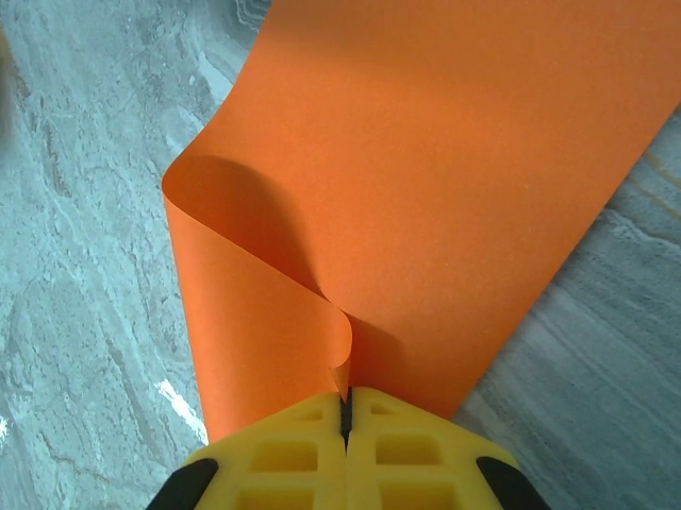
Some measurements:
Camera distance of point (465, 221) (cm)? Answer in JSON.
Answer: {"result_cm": 8.4}
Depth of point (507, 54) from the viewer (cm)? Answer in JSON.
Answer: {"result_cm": 8.0}
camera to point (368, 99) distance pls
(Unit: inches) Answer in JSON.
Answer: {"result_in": 3.7}
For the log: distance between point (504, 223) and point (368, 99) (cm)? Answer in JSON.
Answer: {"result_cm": 4.1}
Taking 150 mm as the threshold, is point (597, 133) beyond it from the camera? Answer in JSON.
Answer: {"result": false}
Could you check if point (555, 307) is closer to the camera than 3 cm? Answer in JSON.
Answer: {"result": false}
